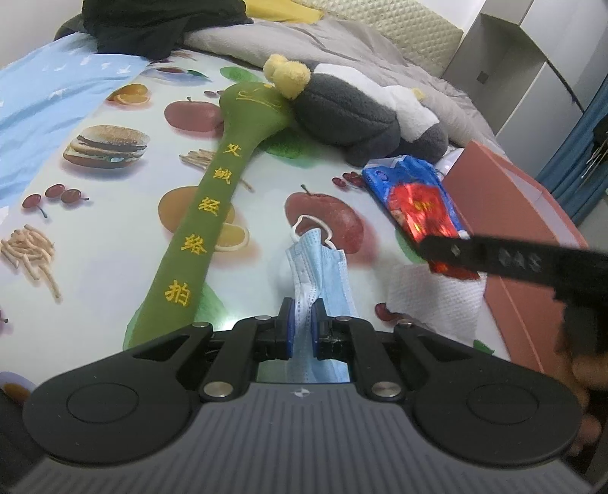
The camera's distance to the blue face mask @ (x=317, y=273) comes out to 16.6 centimetres.
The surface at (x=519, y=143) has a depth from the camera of 164.2 centimetres.
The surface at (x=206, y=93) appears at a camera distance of 38.1 centimetres.
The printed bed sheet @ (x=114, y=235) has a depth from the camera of 18.2 centimetres.
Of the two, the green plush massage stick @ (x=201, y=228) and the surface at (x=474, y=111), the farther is the surface at (x=474, y=111).
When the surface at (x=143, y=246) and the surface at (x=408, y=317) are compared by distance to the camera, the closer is the surface at (x=143, y=246).
